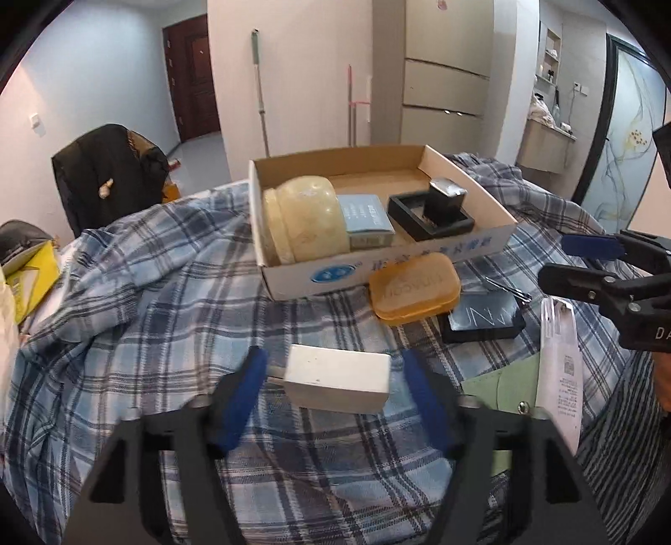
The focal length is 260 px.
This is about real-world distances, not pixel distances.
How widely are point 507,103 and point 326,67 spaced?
1118mm

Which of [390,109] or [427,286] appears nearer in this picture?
[427,286]

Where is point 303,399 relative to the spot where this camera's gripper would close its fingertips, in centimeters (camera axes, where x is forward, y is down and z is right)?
(-1.1, 2.4, -1.6)

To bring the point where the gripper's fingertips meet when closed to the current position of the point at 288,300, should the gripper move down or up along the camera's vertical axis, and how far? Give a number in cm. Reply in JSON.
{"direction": "up", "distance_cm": 2.2}

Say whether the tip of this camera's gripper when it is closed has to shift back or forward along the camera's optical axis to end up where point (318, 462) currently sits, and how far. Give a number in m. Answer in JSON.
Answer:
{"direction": "back", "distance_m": 0.019}

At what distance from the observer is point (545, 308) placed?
163mm

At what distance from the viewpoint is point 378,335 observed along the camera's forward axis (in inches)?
6.68

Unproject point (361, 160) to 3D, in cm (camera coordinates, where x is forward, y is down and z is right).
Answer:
(30.5, -15.8, 3.4)

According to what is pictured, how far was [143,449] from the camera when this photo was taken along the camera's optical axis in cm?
4.8

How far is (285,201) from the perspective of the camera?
15.4 centimetres

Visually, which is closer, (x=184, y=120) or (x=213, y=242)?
(x=213, y=242)

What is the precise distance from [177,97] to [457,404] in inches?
178.66

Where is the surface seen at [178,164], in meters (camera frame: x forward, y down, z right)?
(2.377, -1.389, -1.841)

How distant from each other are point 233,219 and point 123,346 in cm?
17.2

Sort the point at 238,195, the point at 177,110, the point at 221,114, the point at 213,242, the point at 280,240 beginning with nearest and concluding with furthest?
1. the point at 280,240
2. the point at 213,242
3. the point at 238,195
4. the point at 221,114
5. the point at 177,110

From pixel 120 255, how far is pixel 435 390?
0.291 metres

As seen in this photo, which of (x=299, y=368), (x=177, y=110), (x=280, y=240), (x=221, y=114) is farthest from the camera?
(x=177, y=110)

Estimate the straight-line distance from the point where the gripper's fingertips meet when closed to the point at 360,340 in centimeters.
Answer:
4.1

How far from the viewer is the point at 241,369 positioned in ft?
0.298

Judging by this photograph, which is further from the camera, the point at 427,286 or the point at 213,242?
the point at 213,242

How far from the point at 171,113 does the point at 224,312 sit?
14.312 ft

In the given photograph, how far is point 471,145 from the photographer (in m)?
1.176

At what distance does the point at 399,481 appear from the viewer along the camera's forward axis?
0.340 feet

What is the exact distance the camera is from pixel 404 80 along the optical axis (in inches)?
34.71

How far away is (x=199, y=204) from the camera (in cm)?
26.5

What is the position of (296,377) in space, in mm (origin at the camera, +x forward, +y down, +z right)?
(107, 42, -17)

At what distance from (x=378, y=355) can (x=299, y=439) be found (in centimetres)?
6.7
